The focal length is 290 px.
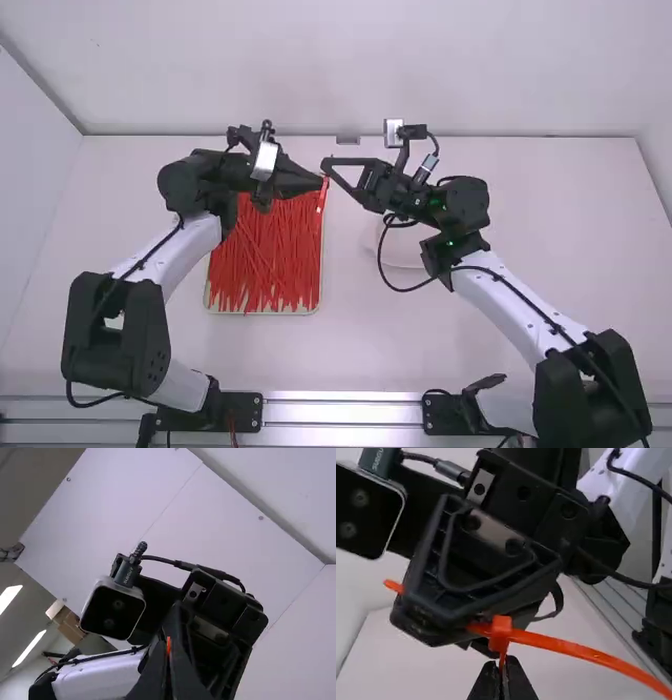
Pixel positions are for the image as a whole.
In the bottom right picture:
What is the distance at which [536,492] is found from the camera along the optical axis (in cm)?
14.9

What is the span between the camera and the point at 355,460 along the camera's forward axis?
78.9 cm

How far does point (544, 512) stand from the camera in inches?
5.87

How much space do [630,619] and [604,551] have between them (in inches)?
17.80

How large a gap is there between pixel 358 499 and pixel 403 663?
25.54 inches

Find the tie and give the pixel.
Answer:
(575, 649)

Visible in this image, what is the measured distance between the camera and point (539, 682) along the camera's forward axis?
578mm

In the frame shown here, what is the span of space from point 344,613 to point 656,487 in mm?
871

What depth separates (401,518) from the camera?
0.539 ft

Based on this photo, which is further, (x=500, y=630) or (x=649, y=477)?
(x=649, y=477)

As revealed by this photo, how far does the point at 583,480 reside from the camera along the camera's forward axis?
29.8 cm

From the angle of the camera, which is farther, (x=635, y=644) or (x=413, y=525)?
(x=635, y=644)

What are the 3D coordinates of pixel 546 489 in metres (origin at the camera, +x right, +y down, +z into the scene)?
(0.022, -0.043, 0.148)

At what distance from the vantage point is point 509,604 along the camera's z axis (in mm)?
101

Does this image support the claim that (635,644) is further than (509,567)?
Yes

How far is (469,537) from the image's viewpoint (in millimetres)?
128

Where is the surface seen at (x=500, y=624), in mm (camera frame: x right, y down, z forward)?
(-1, 16, 92)

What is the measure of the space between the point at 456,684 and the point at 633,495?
0.513 meters
